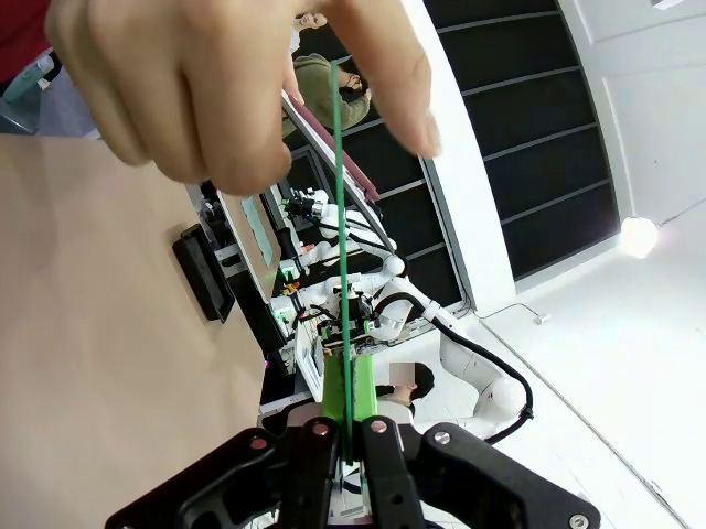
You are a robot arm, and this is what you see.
Which sits in front relative to the camera, point 403,215 or point 274,413? -> Point 274,413
At what distance from the camera does point 45,475 appear? -> 0.21m
Determine whether point 27,369 is positioned farther from the camera than point 516,31. Write 1 for yes and 0 for no. -> 0
So how far away from us is point 521,158 in this picture? -> 4.80m
For the log: distance between point 45,475 and point 516,31? -> 5.77m
Depth reading at point 109,416? -> 0.34m
